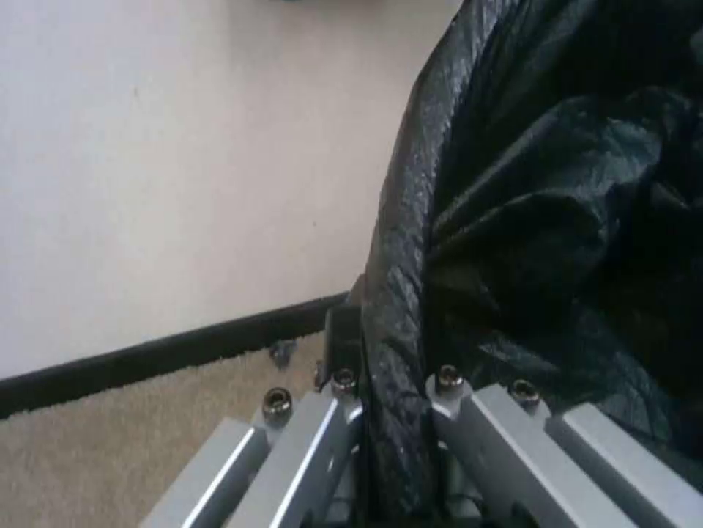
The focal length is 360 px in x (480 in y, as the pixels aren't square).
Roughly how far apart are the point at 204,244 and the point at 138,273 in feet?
0.297

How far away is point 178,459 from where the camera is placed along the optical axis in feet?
1.571

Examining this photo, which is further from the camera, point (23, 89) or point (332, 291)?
point (332, 291)

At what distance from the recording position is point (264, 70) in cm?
39.8

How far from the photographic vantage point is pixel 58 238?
41.6cm

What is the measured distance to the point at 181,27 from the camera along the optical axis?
35.1cm

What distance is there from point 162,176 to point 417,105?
0.389 meters

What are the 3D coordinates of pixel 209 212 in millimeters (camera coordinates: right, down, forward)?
(-181, -53, 461)

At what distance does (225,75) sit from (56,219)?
0.233 m

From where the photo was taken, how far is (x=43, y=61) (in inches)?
12.96

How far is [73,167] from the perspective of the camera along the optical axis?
0.383m

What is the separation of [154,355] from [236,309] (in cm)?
13.0

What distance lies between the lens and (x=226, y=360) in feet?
1.887

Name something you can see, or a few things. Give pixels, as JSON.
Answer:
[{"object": "trash bag", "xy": [557, 220]}]

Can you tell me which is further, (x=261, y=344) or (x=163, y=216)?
(x=261, y=344)

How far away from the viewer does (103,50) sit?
34.0 centimetres

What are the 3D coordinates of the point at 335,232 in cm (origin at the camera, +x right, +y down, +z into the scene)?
(-2.3, -3.9, 54.7)

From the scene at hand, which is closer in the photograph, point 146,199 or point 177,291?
point 146,199
